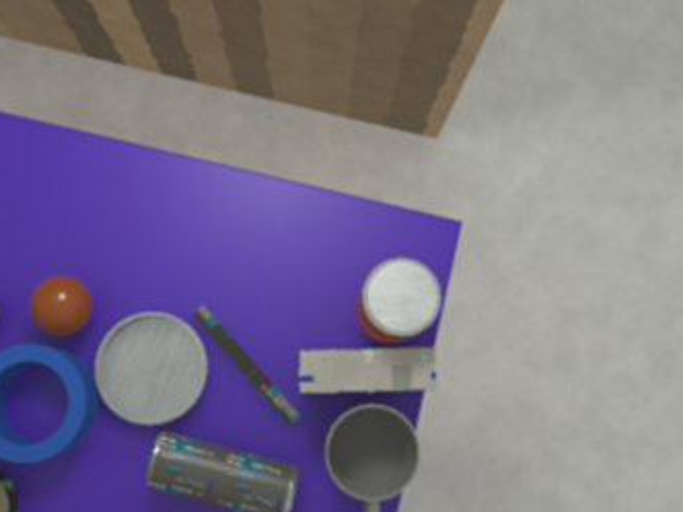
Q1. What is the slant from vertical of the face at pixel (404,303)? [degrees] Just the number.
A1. 90

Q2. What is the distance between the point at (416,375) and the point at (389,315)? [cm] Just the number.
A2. 6.9

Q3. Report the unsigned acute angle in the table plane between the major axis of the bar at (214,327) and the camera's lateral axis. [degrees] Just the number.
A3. 48

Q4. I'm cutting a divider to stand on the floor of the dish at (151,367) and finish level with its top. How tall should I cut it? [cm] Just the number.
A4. 1.9

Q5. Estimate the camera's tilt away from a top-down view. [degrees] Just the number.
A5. 9

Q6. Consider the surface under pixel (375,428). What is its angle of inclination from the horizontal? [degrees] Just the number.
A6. 0

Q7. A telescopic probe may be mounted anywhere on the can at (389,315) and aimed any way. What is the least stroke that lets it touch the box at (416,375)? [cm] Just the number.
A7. 0.8

